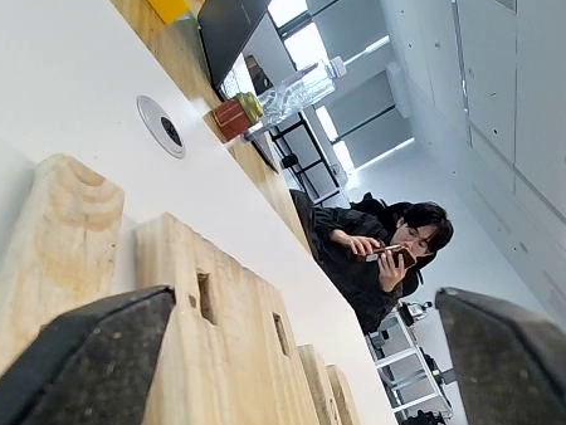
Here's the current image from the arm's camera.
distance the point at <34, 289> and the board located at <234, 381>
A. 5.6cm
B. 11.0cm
B
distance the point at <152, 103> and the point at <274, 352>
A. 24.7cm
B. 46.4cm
A
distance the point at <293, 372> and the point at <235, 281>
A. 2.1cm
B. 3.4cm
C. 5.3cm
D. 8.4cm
D
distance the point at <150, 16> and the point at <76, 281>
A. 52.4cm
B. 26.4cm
A
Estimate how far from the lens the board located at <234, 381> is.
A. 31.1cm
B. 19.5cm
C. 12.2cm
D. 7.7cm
B
